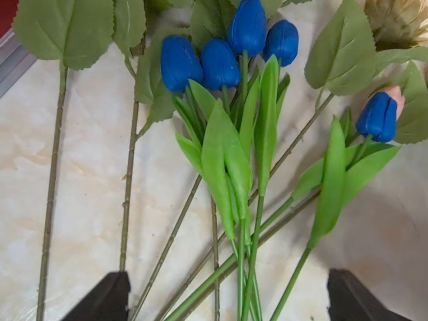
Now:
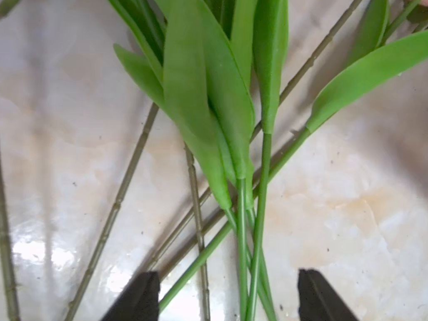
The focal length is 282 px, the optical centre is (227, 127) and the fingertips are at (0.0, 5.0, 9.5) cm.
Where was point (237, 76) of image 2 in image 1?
[242, 153]
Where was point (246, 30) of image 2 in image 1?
[249, 131]
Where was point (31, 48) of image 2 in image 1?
[144, 152]
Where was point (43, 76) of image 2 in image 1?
[145, 168]
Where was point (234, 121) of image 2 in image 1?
[238, 179]
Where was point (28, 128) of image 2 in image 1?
[135, 196]
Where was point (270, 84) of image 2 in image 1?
[263, 163]
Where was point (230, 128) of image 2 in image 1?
[236, 182]
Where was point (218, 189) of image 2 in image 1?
[227, 223]
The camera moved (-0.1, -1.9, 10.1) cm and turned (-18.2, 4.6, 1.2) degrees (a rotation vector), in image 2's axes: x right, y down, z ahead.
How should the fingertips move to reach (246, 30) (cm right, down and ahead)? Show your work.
Match in image 1: (249, 131)
Lens distortion: small, but non-square pixels can throw off triangulation
Estimated depth ≈ 12.7 cm
Right of the camera ≈ 0.9 cm
Down from the camera ≈ -4.1 cm
Offset = (right, down, depth) − fingertips = (0.9, -4.1, 12.7) − (0.0, 5.0, 9.5) = (0.9, -9.1, 3.2) cm
Would closing now pinch that exact spot? no
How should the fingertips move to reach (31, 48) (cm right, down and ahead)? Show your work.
Match in image 1: (144, 152)
Lens distortion: small
With the camera's turn undone = (144, 152) rotated by (18.2, -4.6, -1.2) degrees = (116, 63)
Parallax in x = 116 − 31 = 85 px
Pixels from centre = 116 − 227 = -111 px
Depth = (focal length × move right − pixels from centre × move ahead) / parallax = (282 × (-0.1) − (-111) × 10.1) / 85 = (-28.2 − (-1121.1)) / 85 = 1092.9 / 85 = 12.9 cm
Right of the camera ≈ -9.1 cm
Down from the camera ≈ -3.3 cm
Offset = (right, down, depth) − fingertips = (-9.1, -3.3, 12.9) − (0.0, 5.0, 9.5) = (-9.1, -8.3, 3.4) cm
Would closing now pinch that exact spot? no
